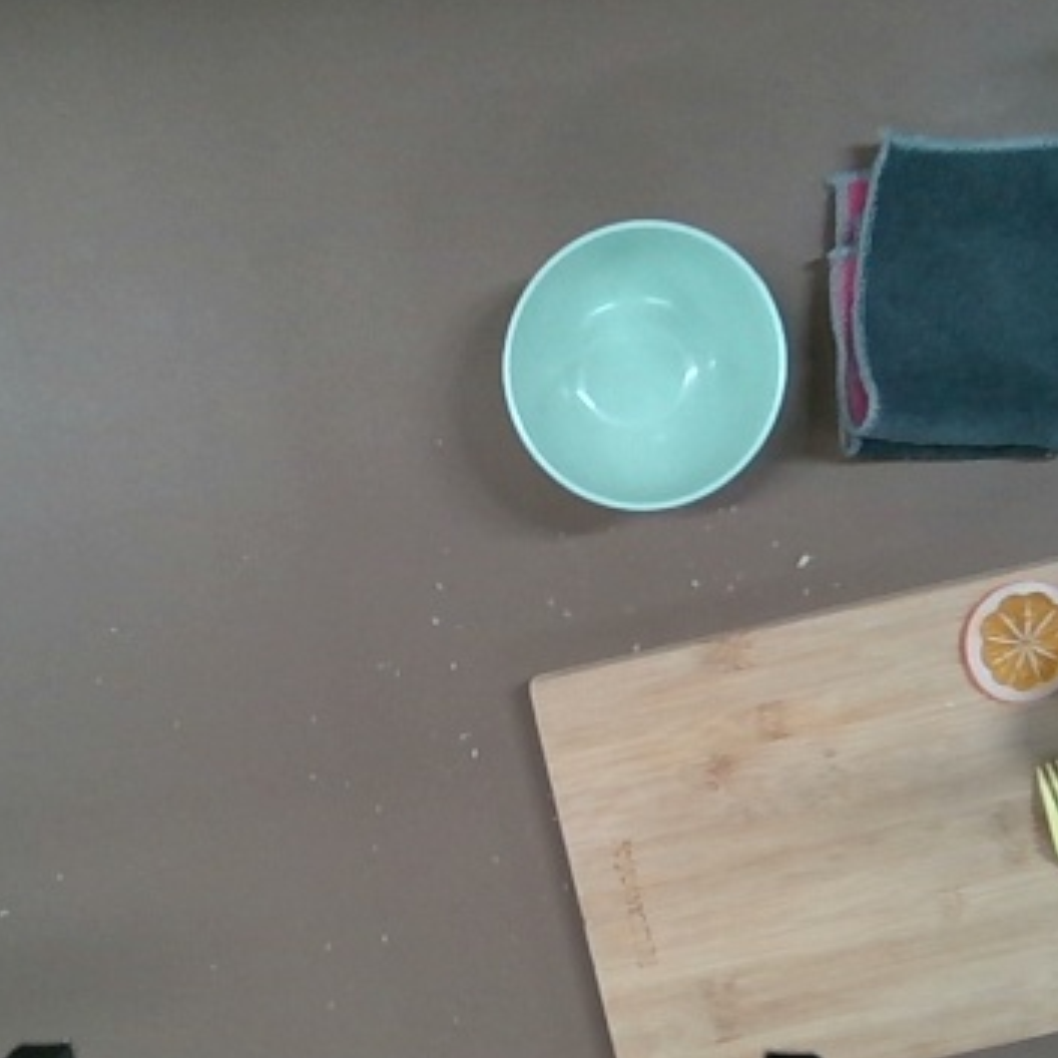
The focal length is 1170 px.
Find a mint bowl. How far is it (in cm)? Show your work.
Position in the image: (641, 338)
Edges: (644, 220), (644, 509)
Apparent size = 509 - 220 = 289 px
Physical size ≈ 12.1 cm
Distance from the camera = focal length × physical size / apparent size = 1170 × 12.1 / 289 = 49.0 cm
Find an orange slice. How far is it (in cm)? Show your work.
Position in the image: (1023, 638)
Edges: (1023, 581), (1023, 701)
Apparent size = 701 - 581 = 120 px
Physical size ≈ 5.7 cm
Distance from the camera = focal length × physical size / apparent size = 1170 × 5.7 / 120 = 55.6 cm
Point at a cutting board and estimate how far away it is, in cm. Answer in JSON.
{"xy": [816, 870], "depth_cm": 57.0}
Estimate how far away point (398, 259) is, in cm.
53.5
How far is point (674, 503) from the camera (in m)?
0.501
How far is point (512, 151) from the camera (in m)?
0.526
